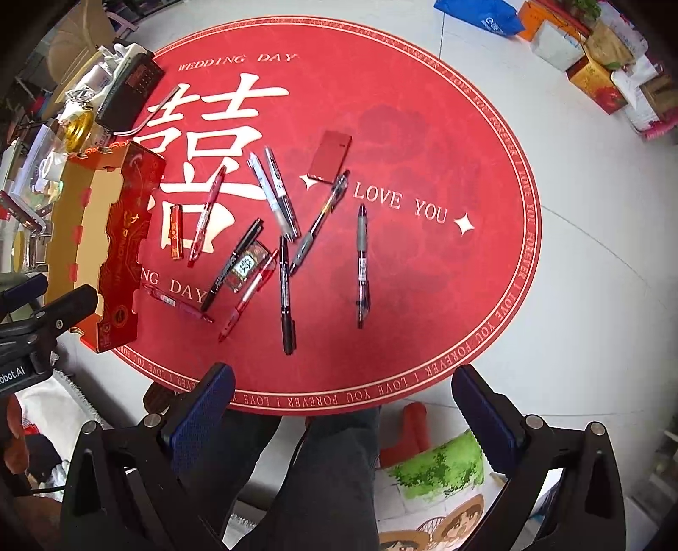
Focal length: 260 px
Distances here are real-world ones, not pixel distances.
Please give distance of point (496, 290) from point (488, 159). 177 mm
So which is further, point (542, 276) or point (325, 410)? point (542, 276)
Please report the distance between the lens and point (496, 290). 291 mm
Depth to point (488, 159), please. 279 mm
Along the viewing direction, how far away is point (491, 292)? 292 mm
